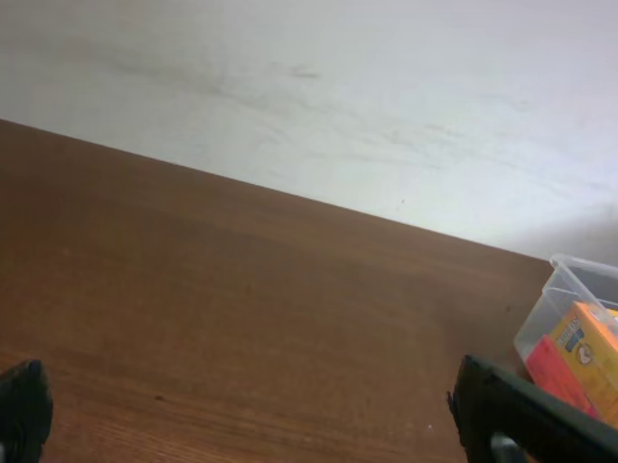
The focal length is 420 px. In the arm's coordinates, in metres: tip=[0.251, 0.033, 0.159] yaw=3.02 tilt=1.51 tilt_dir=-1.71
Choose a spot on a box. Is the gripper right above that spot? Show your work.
Box: at (599, 313)
Spot straight below the gripper: below the picture
Offset right in the picture ~ 0.296 m
Offset up in the picture ~ 0.187 m
Picture right, in the arm's axes = (cos(yaw), sin(yaw)) = (cos(3.02), sin(3.02)) = (-0.993, 0.121)
Picture up, in the arm's axes = (-sin(yaw), cos(yaw)) = (-0.121, -0.993)
Move = offset right * picture right + offset up * picture up = 0.296 * (-0.993, 0.121) + 0.187 * (-0.121, -0.993) = (-0.317, -0.150) m
Goal = tip + move = (0.251, 0.033) + (-0.317, -0.150) = (-0.066, -0.117) m
Length of the move = sqrt((-0.317)**2 + (-0.150)**2) = 0.351 m
Lined up (within 0.02 m)? 0.351 >= 0.02, so no
